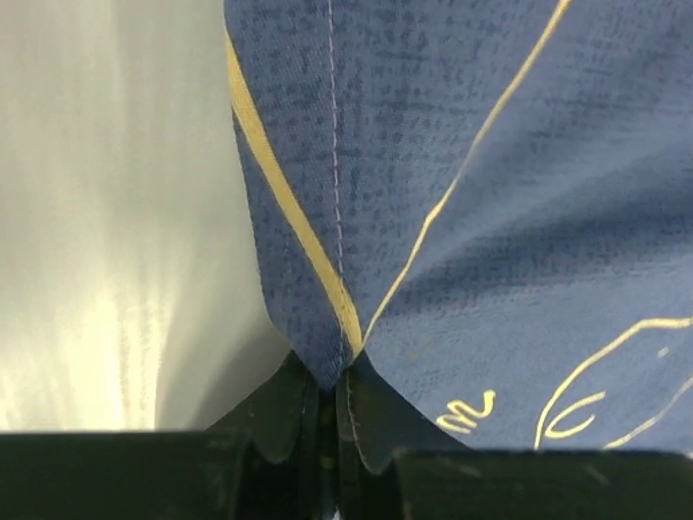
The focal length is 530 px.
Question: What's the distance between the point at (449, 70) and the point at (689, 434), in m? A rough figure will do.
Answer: ~0.36 m

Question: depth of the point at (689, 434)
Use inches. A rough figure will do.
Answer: ~14 in

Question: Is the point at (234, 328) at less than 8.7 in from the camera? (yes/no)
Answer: yes

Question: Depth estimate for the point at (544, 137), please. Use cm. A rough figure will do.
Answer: ~15 cm

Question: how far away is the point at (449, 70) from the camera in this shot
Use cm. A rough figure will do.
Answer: ~13 cm

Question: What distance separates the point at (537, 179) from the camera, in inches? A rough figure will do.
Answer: ~6 in

